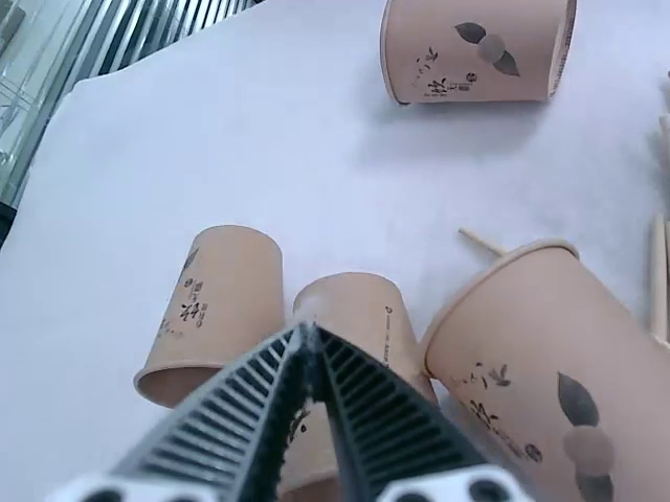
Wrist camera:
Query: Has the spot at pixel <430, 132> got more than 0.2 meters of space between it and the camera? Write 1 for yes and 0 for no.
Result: 1
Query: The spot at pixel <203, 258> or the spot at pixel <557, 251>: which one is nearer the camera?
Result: spot at pixel <557, 251>
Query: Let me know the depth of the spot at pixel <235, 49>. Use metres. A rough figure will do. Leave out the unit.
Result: 0.38
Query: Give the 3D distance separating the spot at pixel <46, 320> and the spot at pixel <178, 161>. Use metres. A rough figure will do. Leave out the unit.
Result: 0.14
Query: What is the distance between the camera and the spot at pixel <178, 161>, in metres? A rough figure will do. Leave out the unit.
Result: 0.34
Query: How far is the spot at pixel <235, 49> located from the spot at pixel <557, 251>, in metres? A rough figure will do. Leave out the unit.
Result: 0.31
